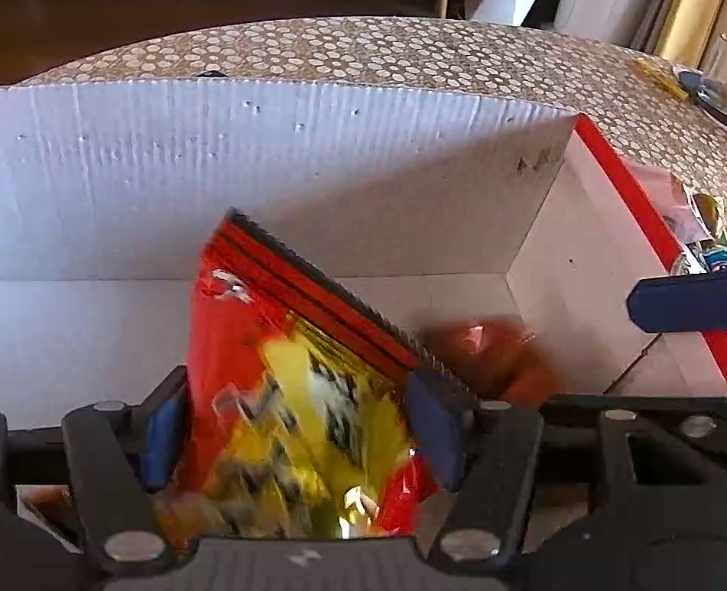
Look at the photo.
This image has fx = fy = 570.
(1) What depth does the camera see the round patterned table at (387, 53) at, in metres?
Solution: 0.458 metres
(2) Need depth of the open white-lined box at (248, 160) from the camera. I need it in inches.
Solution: 8.8 inches
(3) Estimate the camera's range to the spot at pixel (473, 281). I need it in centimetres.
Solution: 29.7 centimetres
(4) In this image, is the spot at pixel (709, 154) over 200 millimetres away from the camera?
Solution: yep
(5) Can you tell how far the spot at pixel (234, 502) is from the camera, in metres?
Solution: 0.110 metres
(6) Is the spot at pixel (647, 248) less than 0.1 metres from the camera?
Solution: nope
